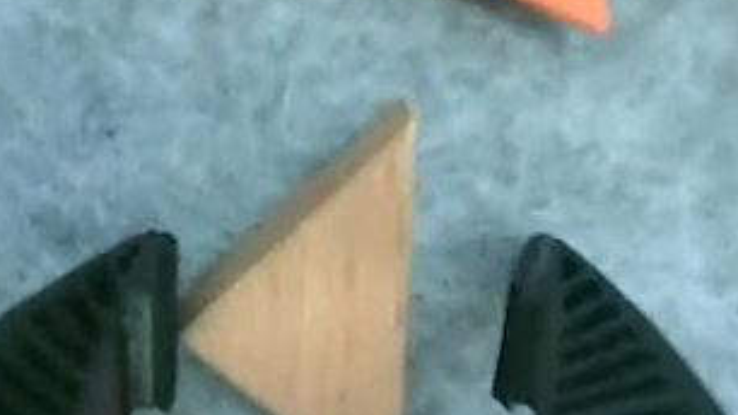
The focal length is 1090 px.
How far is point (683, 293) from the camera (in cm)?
12.6
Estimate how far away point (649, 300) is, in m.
0.126
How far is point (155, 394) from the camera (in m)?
0.114
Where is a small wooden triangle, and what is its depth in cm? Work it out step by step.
Location: (338, 336)
Edge pixels: (189, 289), (406, 302)
Span in pixels = sqrt((406 - 189)^2 + (302 - 289)^2) = 217 px
Actual span ≈ 2.4 cm
Distance = focal length * actual span / span in pixels = 1090 * 2.4 / 217 = 12.1 cm
